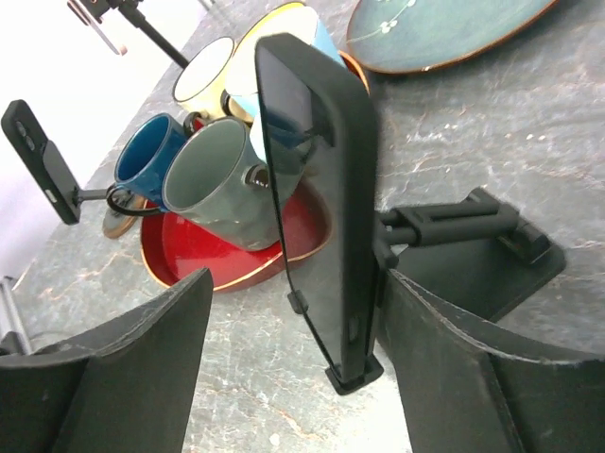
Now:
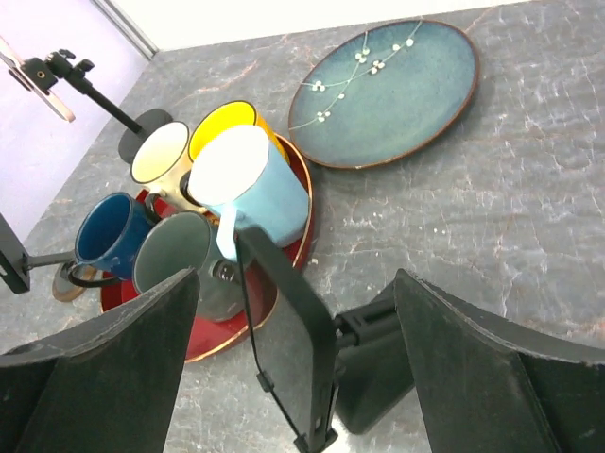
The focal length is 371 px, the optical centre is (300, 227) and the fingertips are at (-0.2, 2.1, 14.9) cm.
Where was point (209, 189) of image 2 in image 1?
[245, 79]
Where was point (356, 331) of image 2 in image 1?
[417, 227]
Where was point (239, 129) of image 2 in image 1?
[288, 13]
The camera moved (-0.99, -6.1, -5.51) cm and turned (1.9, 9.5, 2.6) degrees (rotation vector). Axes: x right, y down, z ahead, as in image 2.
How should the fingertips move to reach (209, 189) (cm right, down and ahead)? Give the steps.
Same point in image 1: (245, 79)
Lens distortion: small
With the camera's turn undone = (245, 79) rotated by (-1.9, -9.5, -2.6) degrees = (174, 92)
Parallax in y = 92 - 189 = -97 px
Pixels from centre = 92 - 227 = -135 px
Depth = (focal length * move down - pixels from centre * move ahead) / parallax = (371 * (-6.1) - (-135) * (-5.51)) / (-97) = (-2263.1 - 743.85) / (-97) = -3006.95 / (-97) = 31.0 cm
Right of the camera = (x - centre x) * depth / focal length = (209 - 300) * 31.0 / 371 = -7.6 cm
Down from the camera = (y - centre y) * depth / focal length = (189 - 227) * 31.0 / 371 = -3.2 cm
From the fingertips = (right, down, depth) - fingertips = (-7.6, -3.2, 31.0) - (-0.2, 2.1, 14.9) = (-7.4, -5.3, 16.1) cm
Between the fingers? no
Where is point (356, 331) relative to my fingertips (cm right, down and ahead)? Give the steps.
Same point in image 1: (417, 227)
Lens distortion: small
With the camera's turn undone = (417, 227) rotated by (-1.9, -9.5, -2.6) degrees = (352, 235)
Parallax in y = 235 - 331 = -96 px
Pixels from centre = 235 - 227 = 8 px
Depth = (focal length * move down - pixels from centre * move ahead) / parallax = (371 * (-6.1) - 8 * (-5.51)) / (-96) = (-2263.1 - (-44.08)) / (-96) = -2219.02 / (-96) = 23.1 cm
Right of the camera = (x - centre x) * depth / focal length = (356 - 300) * 23.1 / 371 = 3.5 cm
Down from the camera = (y - centre y) * depth / focal length = (331 - 227) * 23.1 / 371 = 6.5 cm
From the fingertips = (right, down, depth) - fingertips = (3.5, 6.5, 23.1) - (-0.2, 2.1, 14.9) = (3.7, 4.4, 8.2) cm
Between the fingers? no
